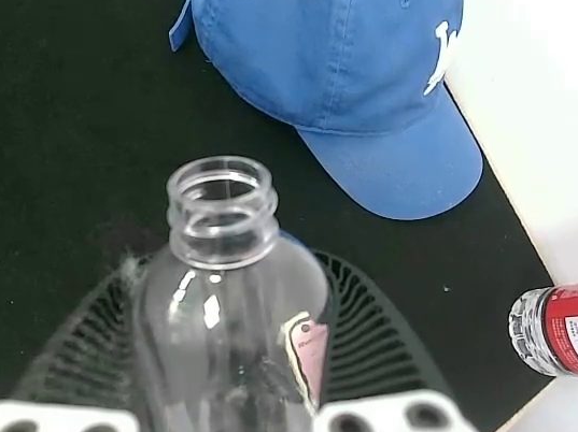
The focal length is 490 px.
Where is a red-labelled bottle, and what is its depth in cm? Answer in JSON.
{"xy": [562, 327], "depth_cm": 31.0}
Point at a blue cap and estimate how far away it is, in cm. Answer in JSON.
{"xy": [348, 54], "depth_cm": 27.8}
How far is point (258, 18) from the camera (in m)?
0.29
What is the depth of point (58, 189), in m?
0.27
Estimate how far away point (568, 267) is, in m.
0.38
